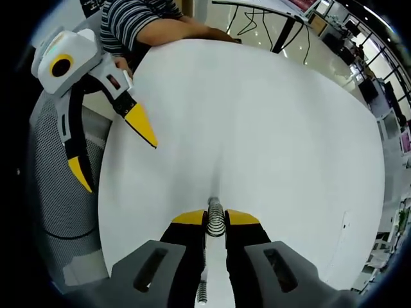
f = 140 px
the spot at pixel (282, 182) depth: 0.206 metres
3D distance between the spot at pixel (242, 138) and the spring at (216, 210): 0.137 metres
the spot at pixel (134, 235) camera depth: 0.173 metres
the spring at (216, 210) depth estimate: 0.120 metres
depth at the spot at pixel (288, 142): 0.224 metres
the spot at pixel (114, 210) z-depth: 0.181 metres
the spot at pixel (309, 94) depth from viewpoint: 0.260 metres
